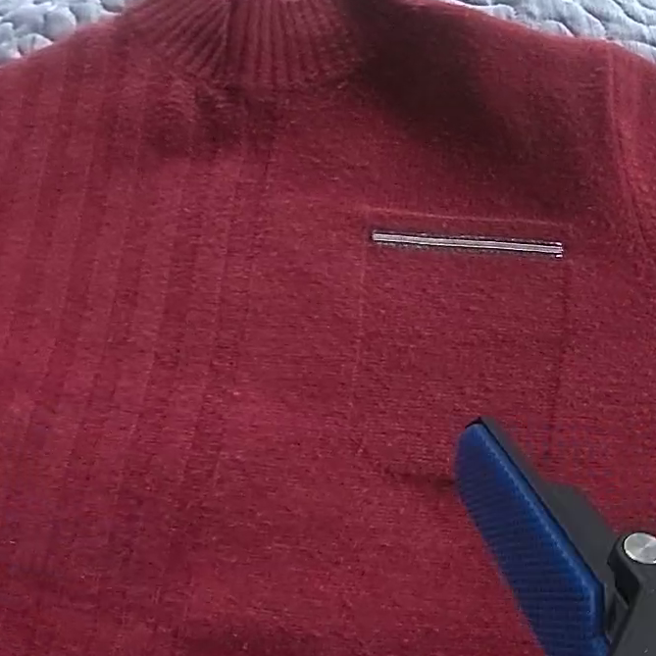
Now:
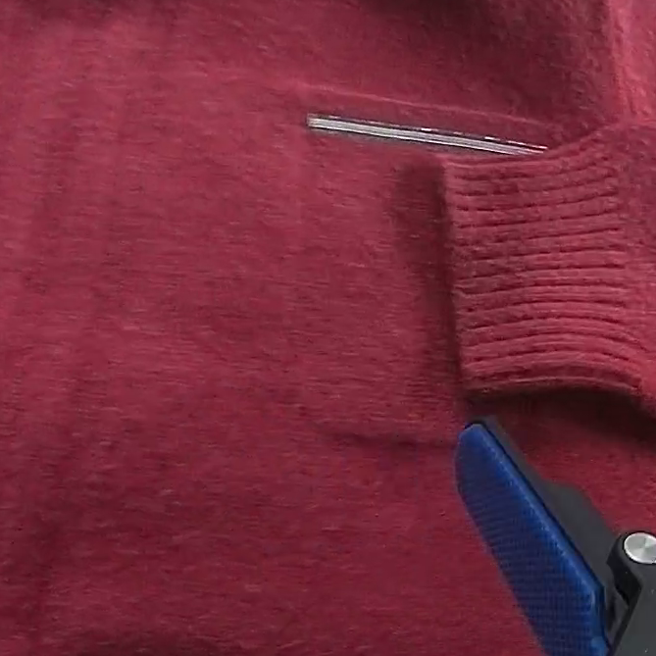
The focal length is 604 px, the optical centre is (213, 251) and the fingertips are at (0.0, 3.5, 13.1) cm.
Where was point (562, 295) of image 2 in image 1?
[578, 361]
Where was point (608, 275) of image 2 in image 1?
[619, 341]
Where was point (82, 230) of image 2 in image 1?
[201, 322]
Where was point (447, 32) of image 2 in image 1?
[478, 156]
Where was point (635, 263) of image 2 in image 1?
[644, 328]
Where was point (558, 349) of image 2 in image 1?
[576, 404]
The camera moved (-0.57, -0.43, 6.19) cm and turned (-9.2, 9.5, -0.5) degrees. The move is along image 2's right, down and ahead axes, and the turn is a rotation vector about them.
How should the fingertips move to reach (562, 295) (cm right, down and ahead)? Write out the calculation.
Same point in image 1: (578, 361)
Lens distortion: too large to triangulate
Estimated depth ≈ 16.8 cm
Right of the camera ≈ 11.1 cm
Down from the camera ≈ 1.4 cm
From the fingertips = (right, down, depth) - fingertips = (11.1, 1.4, 16.8) - (0.0, 3.5, 13.1) = (11.1, -2.1, 3.7) cm
If I closed now, would that point be between the fingertips? no
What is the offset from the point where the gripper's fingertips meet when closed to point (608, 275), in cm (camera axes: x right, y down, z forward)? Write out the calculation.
Same point in image 1: (619, 341)
Lens distortion: too large to triangulate
Estimated depth ≈ 16.9 cm
Right of the camera ≈ 13.1 cm
Down from the camera ≈ 0.8 cm
From the fingertips = (right, down, depth) - fingertips = (13.1, 0.8, 16.9) - (0.0, 3.5, 13.1) = (13.1, -2.7, 3.8) cm
If I closed now, would that point be between the fingertips? no
